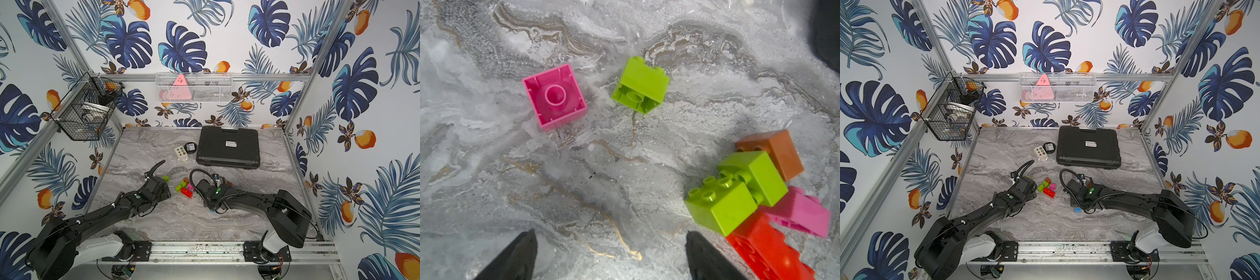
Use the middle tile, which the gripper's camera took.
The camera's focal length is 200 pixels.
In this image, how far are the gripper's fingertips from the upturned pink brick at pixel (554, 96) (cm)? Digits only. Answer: 8.9
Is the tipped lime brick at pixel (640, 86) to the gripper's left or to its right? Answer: right
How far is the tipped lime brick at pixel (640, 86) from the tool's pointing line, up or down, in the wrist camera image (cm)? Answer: 5.5 up
